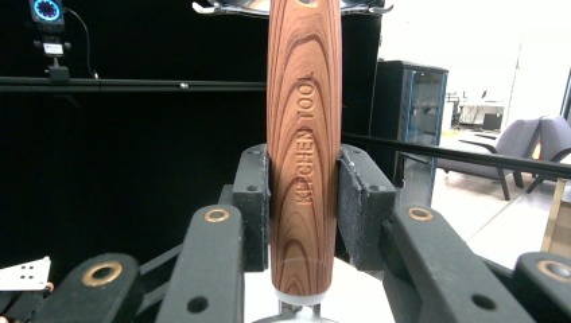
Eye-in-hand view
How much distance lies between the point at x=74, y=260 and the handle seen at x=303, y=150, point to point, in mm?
1176 mm
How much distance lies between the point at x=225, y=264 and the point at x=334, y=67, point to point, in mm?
68 mm
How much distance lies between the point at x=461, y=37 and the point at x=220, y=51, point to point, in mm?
3781 mm
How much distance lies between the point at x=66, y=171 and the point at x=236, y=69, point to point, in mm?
700 mm
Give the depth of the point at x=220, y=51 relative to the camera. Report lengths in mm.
1145 mm
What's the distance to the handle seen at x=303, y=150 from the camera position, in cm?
9.5 cm
